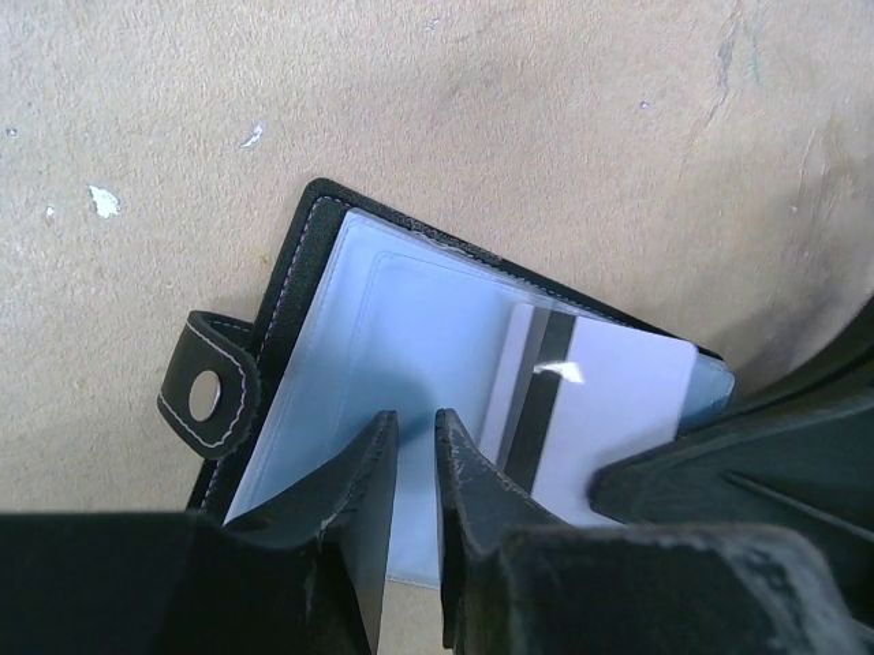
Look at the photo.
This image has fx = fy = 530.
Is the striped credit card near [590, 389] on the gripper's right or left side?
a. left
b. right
b
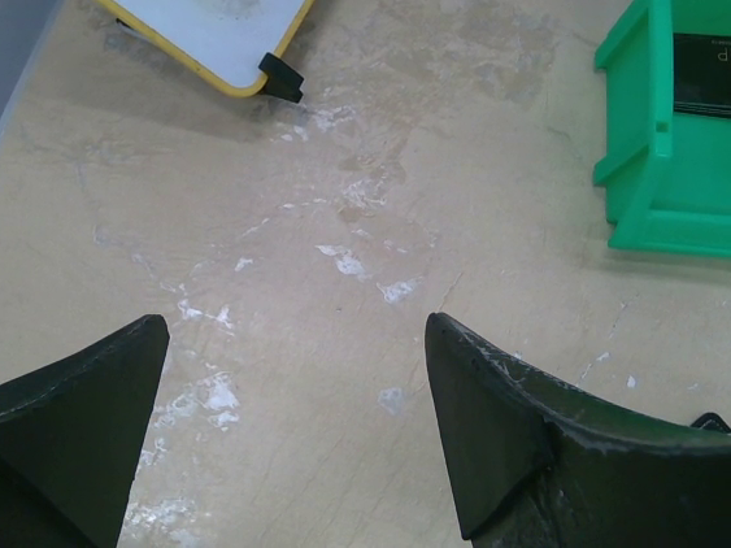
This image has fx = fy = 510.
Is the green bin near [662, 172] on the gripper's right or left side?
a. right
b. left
a
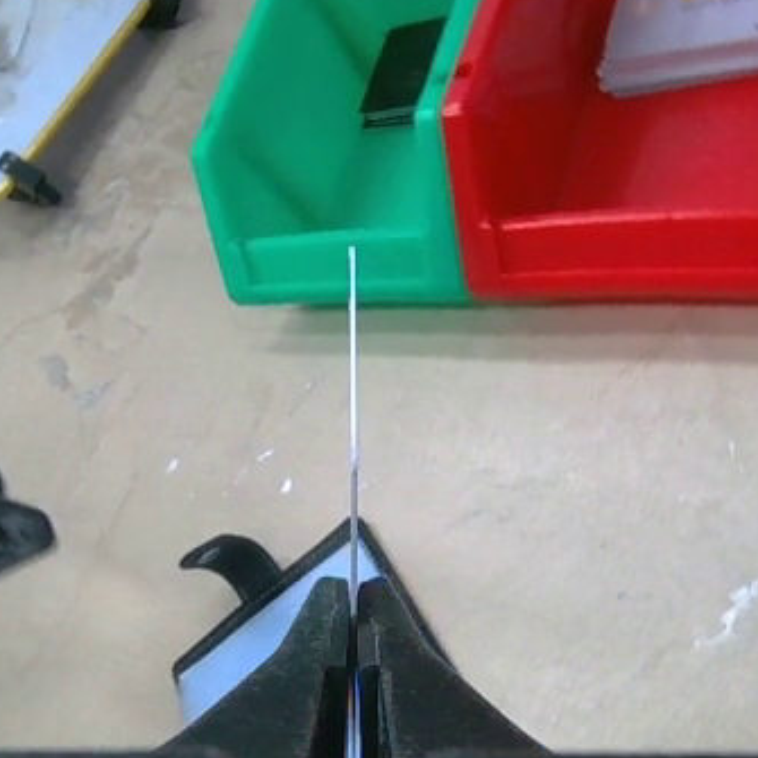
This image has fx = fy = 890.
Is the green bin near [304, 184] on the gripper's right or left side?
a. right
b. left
b
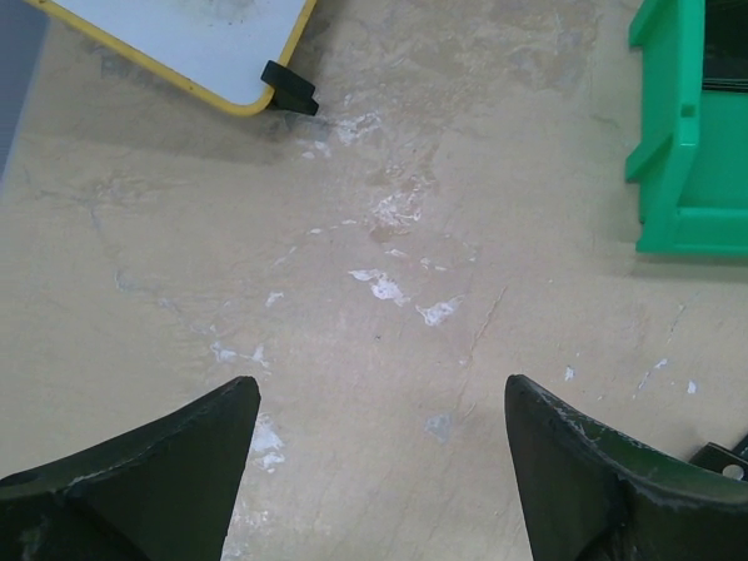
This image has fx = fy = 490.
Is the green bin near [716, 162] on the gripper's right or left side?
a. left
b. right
b
